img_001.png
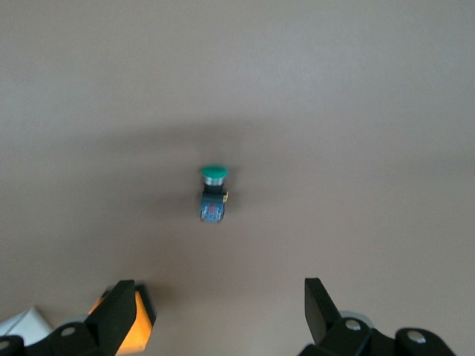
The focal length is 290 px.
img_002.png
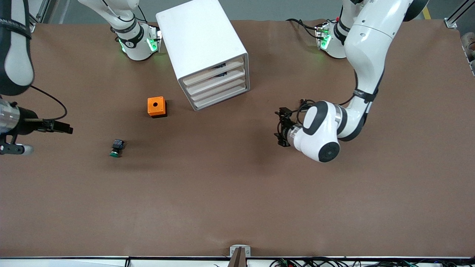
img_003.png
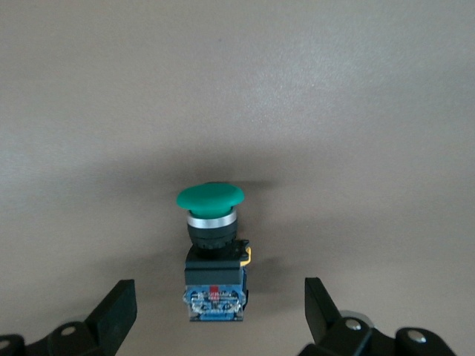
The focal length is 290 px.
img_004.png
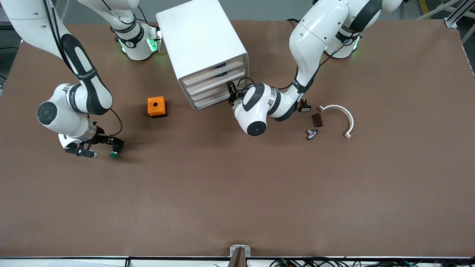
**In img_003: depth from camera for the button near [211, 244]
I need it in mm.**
160

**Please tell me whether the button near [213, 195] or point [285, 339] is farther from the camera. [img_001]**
point [285, 339]

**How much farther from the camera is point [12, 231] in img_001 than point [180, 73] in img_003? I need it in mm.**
304

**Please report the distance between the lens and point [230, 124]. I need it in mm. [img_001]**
416

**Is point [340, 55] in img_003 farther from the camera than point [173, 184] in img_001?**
nope

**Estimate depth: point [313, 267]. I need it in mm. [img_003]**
184

